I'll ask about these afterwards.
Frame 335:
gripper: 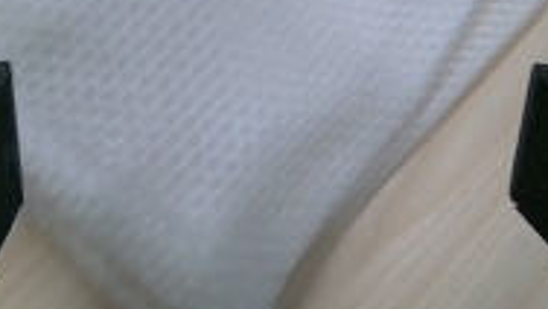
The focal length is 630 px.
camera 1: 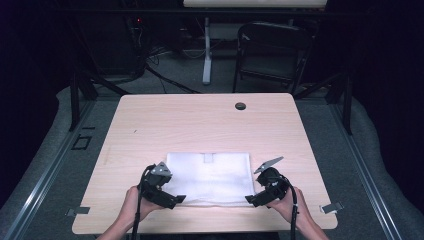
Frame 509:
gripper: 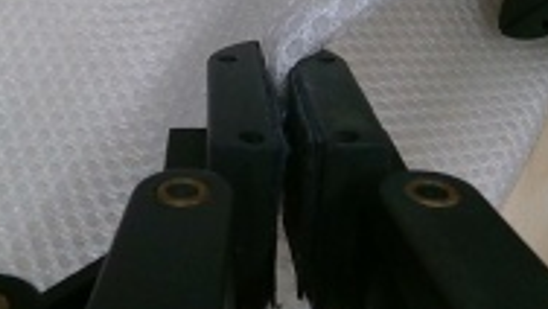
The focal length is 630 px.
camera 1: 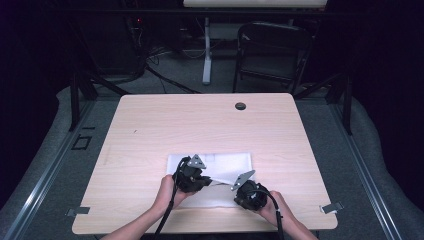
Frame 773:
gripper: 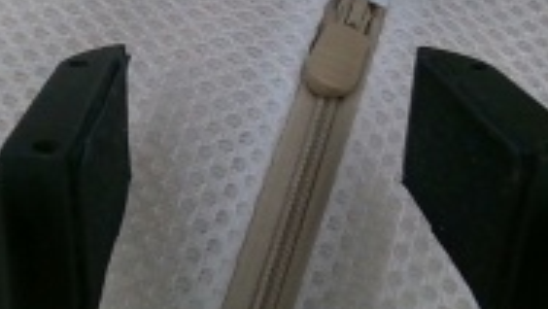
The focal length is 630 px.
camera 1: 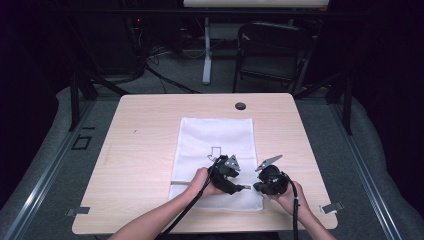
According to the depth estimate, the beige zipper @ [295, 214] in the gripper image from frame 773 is 0.124m from the camera.
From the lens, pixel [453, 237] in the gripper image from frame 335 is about 0.172m away.
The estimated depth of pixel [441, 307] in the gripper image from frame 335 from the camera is 0.167m.
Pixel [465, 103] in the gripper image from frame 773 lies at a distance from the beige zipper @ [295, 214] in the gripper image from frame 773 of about 0.051m.
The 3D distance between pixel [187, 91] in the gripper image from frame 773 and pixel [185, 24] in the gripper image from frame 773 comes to 0.015m.
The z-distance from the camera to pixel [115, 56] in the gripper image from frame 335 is 0.164m.
